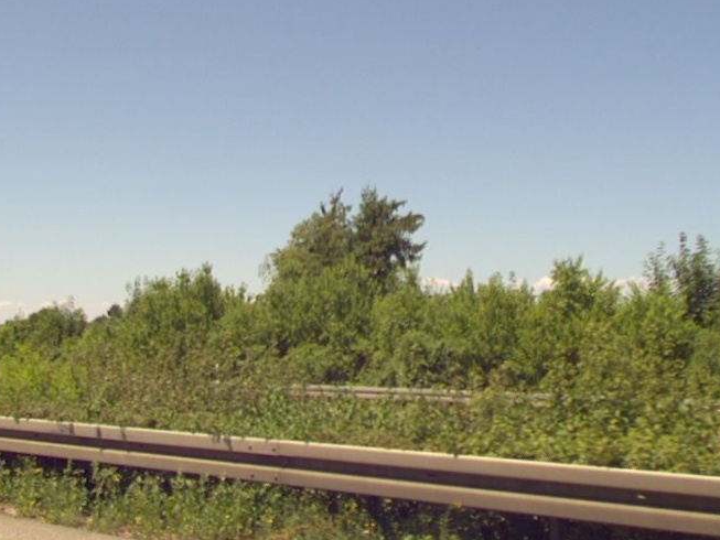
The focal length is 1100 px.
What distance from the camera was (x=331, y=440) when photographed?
23.9 ft

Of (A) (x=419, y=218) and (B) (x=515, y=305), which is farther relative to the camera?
(A) (x=419, y=218)

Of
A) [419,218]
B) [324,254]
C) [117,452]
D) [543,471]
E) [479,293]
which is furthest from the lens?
[324,254]

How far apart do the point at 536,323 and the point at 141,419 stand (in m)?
26.4

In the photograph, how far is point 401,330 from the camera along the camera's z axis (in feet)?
119

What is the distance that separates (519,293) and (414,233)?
23.2 meters

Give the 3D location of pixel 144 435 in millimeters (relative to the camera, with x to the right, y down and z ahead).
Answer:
(-1632, 1218, 8155)

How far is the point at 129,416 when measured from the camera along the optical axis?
874 cm

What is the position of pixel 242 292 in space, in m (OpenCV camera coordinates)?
(-4.80, 0.90, 43.98)

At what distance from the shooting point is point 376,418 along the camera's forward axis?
8.64 m

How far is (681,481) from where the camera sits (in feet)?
18.9

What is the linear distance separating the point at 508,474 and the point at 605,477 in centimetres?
59

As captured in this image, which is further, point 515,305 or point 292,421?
point 515,305

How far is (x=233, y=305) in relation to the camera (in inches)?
1671

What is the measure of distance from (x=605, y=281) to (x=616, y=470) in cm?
3040

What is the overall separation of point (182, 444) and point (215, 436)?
36cm

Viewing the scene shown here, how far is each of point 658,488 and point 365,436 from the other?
6.63 ft

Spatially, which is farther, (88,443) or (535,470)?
(88,443)

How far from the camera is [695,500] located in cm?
585

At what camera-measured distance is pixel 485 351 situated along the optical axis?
113 ft

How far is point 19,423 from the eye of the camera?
911 cm

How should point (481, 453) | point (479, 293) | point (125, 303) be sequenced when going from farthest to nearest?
1. point (125, 303)
2. point (479, 293)
3. point (481, 453)

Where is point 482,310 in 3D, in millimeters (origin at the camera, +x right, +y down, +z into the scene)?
(3795, 1254, 35405)
